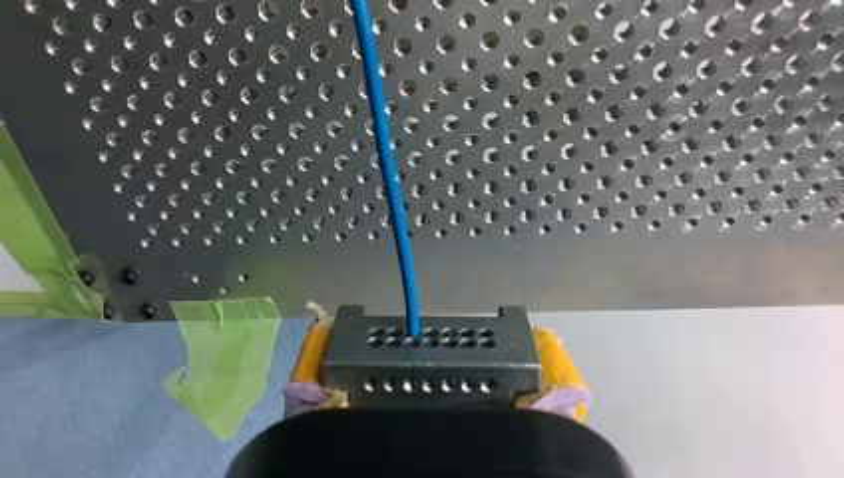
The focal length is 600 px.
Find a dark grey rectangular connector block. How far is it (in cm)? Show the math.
Location: (464, 365)
Edges: (327, 355), (536, 358)
Size in the image = sqrt((536 - 327)**2 + (358 - 355)**2) = 209 px
Real size ~ 3.9 cm
Depth = focal length * real size / size in the image = 600 * 3.9 / 209 = 11.2 cm
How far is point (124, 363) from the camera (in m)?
0.49
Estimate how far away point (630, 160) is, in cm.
31.4
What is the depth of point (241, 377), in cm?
39.4
